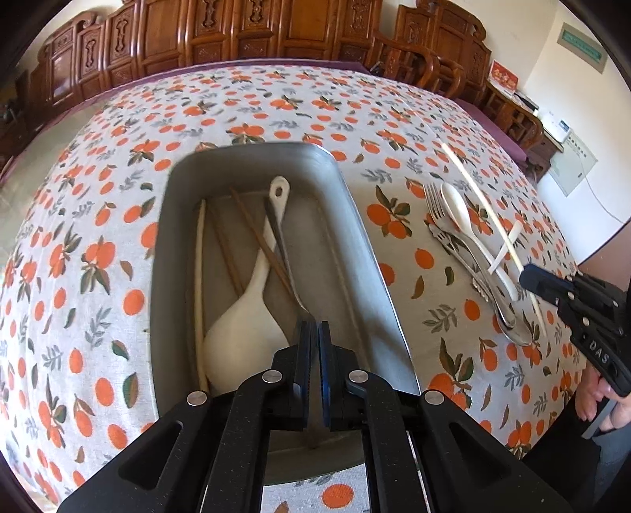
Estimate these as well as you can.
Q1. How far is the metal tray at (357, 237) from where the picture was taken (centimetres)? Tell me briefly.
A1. Roughly 14.7 cm.

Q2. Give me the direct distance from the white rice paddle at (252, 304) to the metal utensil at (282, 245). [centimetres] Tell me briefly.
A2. Around 6.0 cm, point to point.

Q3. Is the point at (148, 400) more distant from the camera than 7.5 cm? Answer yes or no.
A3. Yes.

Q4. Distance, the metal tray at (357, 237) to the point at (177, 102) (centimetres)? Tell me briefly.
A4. Just about 40.5 cm.

